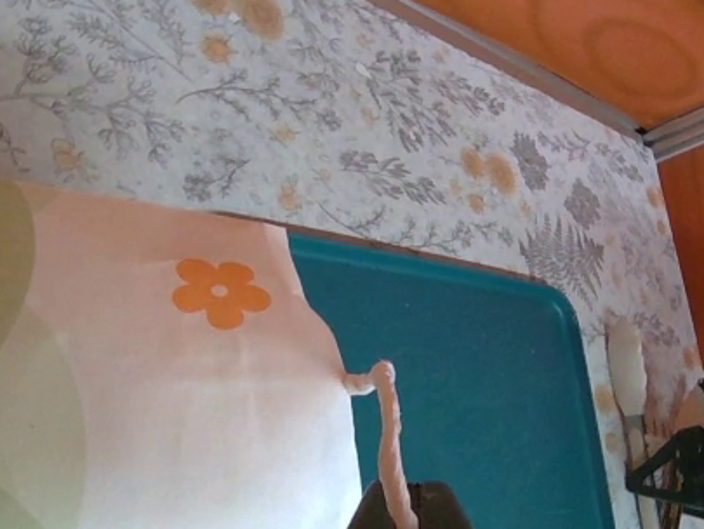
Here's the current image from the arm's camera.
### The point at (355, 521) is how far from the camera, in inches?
Around 3.0 in

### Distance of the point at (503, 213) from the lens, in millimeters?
Around 600 mm

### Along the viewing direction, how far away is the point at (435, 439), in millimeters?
Around 458 mm

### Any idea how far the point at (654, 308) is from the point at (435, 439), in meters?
Around 0.406 m

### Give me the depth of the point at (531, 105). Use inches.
Around 27.2 in

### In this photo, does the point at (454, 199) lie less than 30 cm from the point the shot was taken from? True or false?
False

